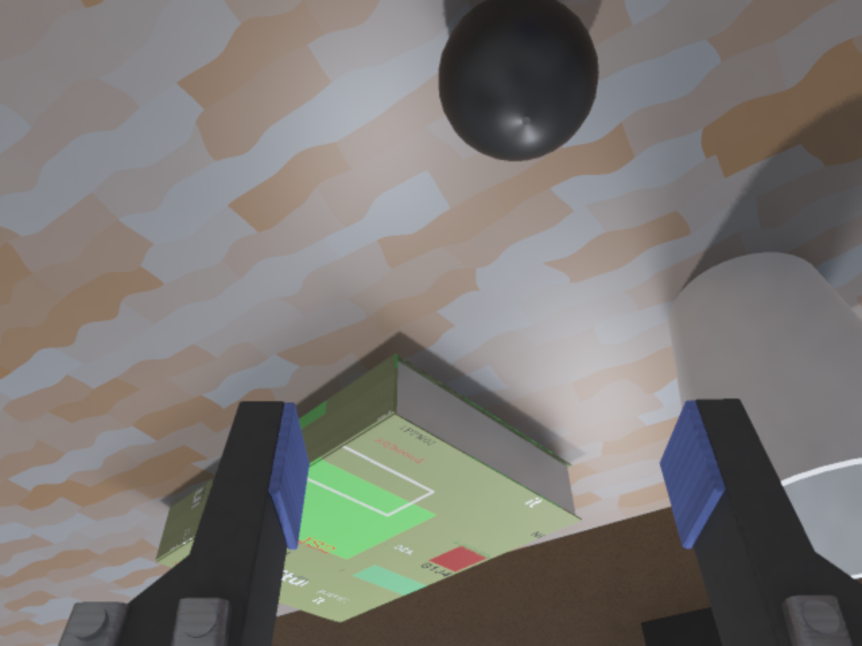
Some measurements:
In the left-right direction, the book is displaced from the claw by 2.4cm to the left.
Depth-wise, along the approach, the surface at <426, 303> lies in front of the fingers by 12.3cm.
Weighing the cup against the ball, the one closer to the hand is the ball.
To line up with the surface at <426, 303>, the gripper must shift left.
